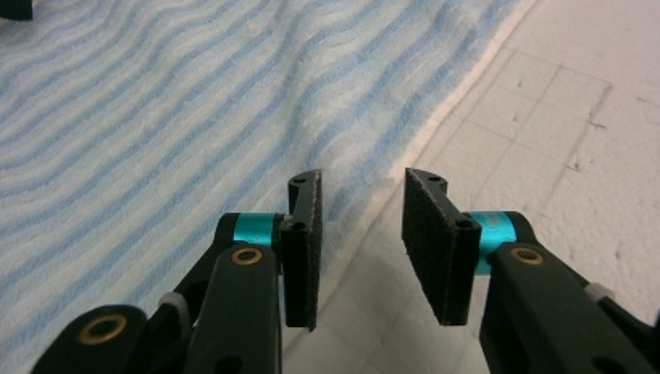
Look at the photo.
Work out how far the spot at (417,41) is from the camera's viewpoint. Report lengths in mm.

It's roughly 167mm from the lens.

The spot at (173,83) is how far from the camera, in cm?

Somewhere near 16.9cm.

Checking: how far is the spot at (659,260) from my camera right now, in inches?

Depth: 4.2in.

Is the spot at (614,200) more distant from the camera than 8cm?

Yep.

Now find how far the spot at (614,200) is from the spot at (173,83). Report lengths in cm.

Just about 18.7cm.

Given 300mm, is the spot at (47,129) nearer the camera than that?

Yep.

